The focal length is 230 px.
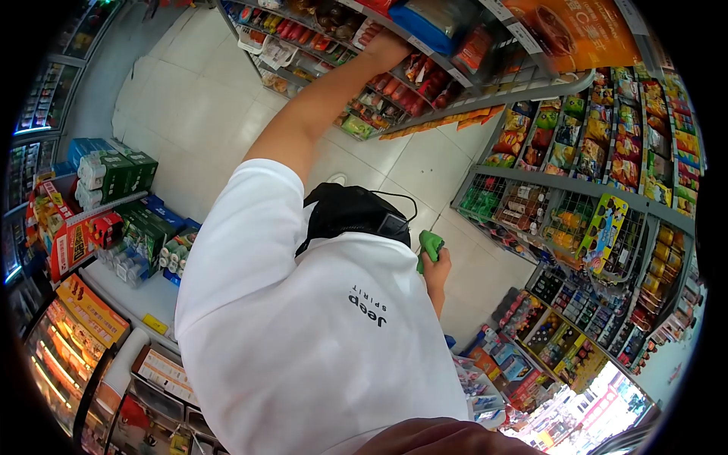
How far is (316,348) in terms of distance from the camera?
0.495ft

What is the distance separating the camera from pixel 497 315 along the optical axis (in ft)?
6.517

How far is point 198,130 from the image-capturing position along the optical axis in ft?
3.953

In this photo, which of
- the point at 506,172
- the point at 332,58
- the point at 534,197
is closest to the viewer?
the point at 332,58

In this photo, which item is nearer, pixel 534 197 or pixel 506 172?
pixel 534 197

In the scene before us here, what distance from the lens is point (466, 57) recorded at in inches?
12.06

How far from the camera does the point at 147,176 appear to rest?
3.409 feet

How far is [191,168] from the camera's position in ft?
4.186

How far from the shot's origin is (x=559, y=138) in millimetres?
916

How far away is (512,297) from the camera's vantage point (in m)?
1.942

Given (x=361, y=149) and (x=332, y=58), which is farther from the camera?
(x=361, y=149)

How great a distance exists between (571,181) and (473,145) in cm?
82.3

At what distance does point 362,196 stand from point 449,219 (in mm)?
1362

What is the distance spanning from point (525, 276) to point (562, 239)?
5.448 feet

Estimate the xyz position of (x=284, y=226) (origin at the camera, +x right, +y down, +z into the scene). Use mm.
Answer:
(-64, -3, 197)

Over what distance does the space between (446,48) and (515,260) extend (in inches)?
84.18

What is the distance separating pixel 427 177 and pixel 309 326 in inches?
60.20

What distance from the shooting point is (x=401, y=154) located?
1450mm

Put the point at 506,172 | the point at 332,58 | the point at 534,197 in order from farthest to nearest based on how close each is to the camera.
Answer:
1. the point at 506,172
2. the point at 534,197
3. the point at 332,58

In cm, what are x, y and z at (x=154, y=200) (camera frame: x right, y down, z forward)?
(-137.4, -19.9, 111.0)

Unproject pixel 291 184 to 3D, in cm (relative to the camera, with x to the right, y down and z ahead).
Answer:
(-6.8, -4.6, 22.9)

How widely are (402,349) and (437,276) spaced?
0.408 metres

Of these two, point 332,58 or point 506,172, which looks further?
point 506,172
